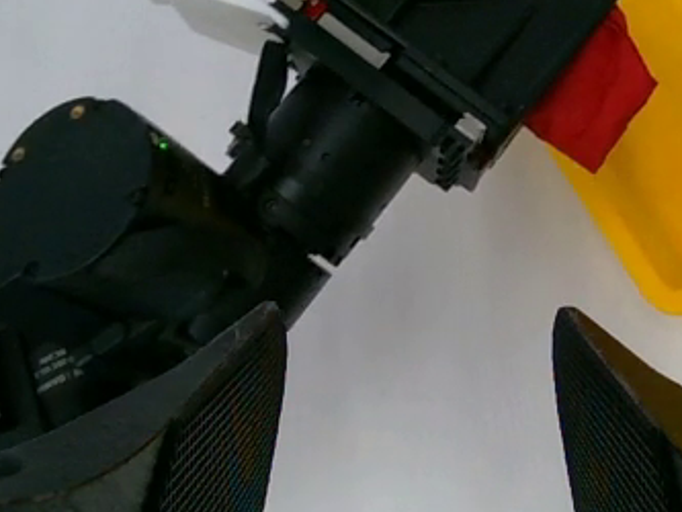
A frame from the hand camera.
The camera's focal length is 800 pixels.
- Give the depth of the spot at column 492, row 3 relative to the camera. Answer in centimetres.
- 29.1 cm, roughly.
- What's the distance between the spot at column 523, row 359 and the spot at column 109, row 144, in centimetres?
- ~29.8 cm
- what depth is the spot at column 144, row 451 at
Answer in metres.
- Roughly 0.087 m from the viewpoint.
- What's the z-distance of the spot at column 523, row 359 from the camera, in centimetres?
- Approximately 46.3 cm.
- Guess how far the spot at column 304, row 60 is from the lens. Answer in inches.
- 11.4 in, roughly.
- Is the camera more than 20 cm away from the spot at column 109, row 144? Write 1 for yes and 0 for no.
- 1
